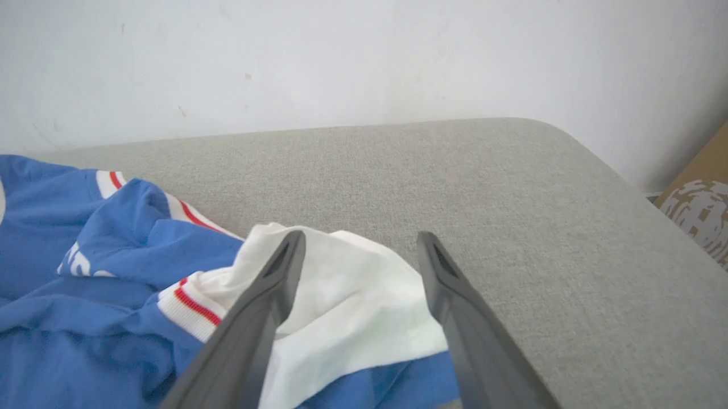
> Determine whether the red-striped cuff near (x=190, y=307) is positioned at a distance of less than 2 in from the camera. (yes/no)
No.
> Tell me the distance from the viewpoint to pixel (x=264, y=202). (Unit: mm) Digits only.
259
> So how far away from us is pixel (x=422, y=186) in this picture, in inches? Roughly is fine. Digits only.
11
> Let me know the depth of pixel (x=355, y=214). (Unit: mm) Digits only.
247
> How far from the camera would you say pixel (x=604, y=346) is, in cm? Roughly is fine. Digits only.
17
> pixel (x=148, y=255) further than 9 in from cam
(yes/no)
No.
